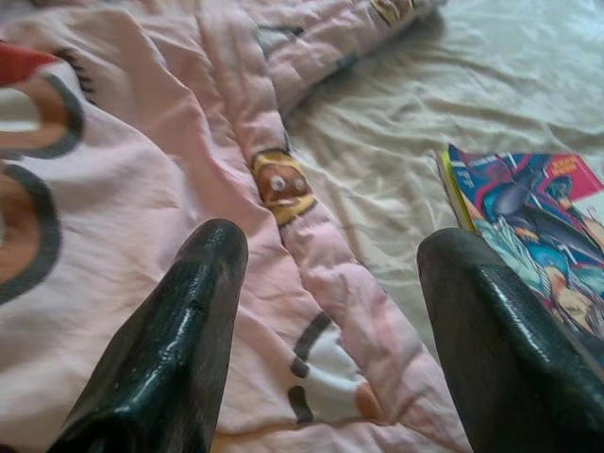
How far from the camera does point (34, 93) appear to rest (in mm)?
241

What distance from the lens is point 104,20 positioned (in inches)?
12.22

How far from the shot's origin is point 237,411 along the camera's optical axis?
0.20m

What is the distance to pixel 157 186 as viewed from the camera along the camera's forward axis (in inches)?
10.00

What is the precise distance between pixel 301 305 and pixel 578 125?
15.47 inches

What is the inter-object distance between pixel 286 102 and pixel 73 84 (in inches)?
7.16

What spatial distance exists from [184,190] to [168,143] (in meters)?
0.05

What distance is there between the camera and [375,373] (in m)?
0.23

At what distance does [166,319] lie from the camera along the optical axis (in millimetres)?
61

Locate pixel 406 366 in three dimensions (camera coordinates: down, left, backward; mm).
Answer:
(81, -60, -225)

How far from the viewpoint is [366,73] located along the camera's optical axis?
1.498 feet

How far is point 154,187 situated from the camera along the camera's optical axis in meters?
0.25

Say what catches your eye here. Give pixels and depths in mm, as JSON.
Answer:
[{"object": "book", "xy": [539, 226], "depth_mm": 315}, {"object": "blanket", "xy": [122, 188], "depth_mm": 239}]

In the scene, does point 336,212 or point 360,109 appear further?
point 360,109

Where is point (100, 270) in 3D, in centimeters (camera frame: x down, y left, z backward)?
(2.2, 10.9, -20.3)

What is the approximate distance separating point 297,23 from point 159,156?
23.3 cm

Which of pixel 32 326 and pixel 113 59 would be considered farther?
pixel 113 59

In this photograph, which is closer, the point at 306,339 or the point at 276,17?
the point at 306,339
